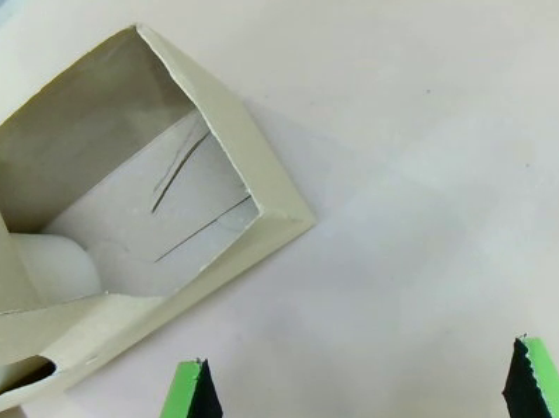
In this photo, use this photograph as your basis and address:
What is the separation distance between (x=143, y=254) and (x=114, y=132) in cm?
6.5

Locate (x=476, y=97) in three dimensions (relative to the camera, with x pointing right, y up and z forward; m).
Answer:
(0.093, 0.055, 0.228)

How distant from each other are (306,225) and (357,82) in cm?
7.5

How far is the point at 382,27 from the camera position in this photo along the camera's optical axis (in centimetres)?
24.3

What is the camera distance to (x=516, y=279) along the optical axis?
21.4cm

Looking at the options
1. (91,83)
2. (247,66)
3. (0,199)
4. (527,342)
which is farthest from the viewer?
(247,66)

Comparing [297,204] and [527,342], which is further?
[297,204]

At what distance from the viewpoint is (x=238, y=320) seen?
24.4cm

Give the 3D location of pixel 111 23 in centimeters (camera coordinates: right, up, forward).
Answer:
(-10.2, 11.2, 28.3)

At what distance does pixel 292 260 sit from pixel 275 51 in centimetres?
10.7

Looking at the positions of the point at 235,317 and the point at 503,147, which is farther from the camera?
the point at 235,317

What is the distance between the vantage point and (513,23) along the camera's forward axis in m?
0.23

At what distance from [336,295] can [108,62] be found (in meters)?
0.14

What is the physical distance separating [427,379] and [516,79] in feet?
0.49

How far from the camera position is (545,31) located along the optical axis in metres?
0.22

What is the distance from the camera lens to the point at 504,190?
220mm

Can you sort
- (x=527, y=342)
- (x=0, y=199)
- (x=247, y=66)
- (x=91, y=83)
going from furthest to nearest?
(x=247, y=66), (x=0, y=199), (x=91, y=83), (x=527, y=342)

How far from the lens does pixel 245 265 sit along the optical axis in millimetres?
233

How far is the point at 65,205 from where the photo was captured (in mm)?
268

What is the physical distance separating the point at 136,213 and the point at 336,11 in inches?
5.80

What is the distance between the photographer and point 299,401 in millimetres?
232

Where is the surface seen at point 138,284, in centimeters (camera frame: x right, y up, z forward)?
(-7.4, -3.8, 25.9)
